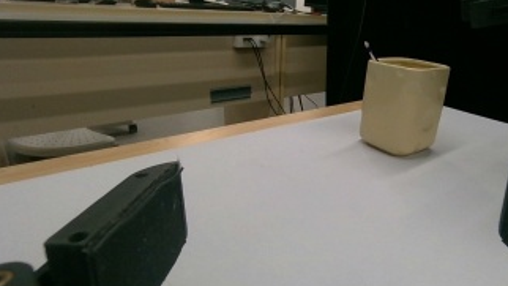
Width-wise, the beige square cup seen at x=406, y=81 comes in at 9.8 centimeters.
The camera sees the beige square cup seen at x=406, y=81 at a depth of 38.8 centimeters.
